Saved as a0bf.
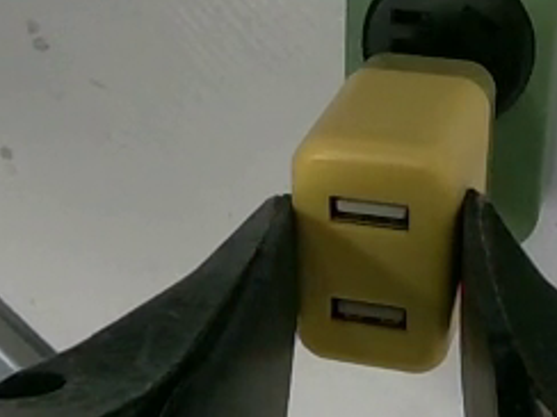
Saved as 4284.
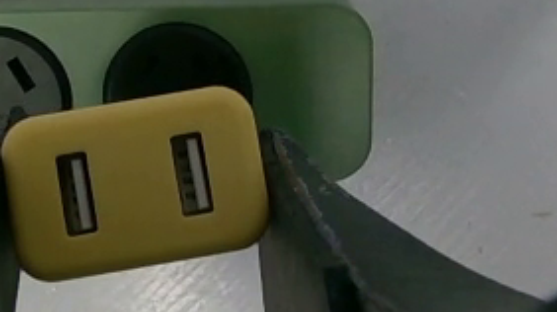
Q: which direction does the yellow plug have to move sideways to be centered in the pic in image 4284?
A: right
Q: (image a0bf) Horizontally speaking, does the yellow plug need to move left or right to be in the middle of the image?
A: left
